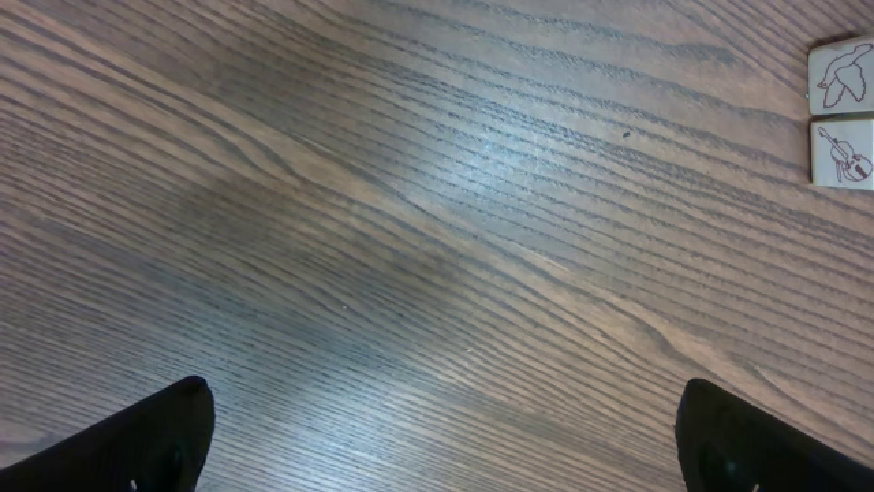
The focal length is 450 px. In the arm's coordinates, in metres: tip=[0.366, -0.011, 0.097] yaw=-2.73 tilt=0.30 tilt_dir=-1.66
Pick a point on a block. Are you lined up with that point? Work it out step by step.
Block: at (841, 137)
Going straight down, the gripper lands at: (402, 277)
Error right in the image ≈ 0.192 m
Error up in the image ≈ 0.062 m
Image right, in the arm's axes = (cos(yaw), sin(yaw)) = (cos(-2.73), sin(-2.73)) = (-0.916, -0.400)
Image up, in the arm's axes = (-sin(yaw), cos(yaw)) = (0.400, -0.916)
Move = error right × image right + error up × image up = 0.192 × (-0.916, -0.400) + 0.062 × (0.400, -0.916) = (-0.151, -0.134) m
Target = tip + move = (0.366, -0.011) + (-0.151, -0.134) = (0.215, -0.145) m
Length of the move = √((-0.151)² + (-0.134)²) = 0.202 m
Lined up (within 0.02 m)? 0.202 ≥ 0.02, so no
